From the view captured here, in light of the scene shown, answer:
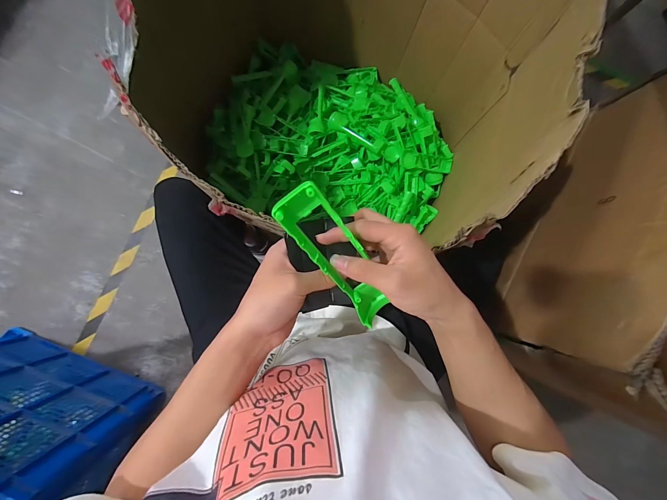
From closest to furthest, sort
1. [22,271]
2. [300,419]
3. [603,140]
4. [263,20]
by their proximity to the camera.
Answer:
[300,419]
[603,140]
[263,20]
[22,271]

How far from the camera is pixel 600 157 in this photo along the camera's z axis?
501 millimetres

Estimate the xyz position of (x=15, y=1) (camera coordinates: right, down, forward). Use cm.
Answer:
(-137.0, -107.0, 125.6)

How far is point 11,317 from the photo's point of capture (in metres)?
0.989

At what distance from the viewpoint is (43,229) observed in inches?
40.37

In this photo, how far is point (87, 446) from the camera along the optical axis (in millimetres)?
677

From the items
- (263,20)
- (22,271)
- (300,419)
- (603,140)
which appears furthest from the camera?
(22,271)

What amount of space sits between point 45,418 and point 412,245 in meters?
0.989

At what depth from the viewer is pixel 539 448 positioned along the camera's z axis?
0.289 metres

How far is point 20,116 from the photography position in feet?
3.347

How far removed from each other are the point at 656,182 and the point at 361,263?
436 millimetres

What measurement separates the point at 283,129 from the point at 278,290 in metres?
0.695

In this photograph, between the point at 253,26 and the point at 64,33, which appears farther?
the point at 64,33

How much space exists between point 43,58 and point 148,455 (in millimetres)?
1426

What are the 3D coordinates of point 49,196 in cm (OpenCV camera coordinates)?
(-101.1, -19.2, 103.9)

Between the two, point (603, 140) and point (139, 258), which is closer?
point (603, 140)

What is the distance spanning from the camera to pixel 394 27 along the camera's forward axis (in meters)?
0.722

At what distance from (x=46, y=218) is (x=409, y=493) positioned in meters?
1.391

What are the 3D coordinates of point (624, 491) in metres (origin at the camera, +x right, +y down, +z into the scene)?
(0.946, 0.785, 0.947)

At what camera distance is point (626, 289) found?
0.357m

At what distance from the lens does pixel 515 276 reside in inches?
21.75

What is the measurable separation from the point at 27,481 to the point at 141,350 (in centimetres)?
48.1

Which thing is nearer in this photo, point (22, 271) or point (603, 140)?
point (603, 140)
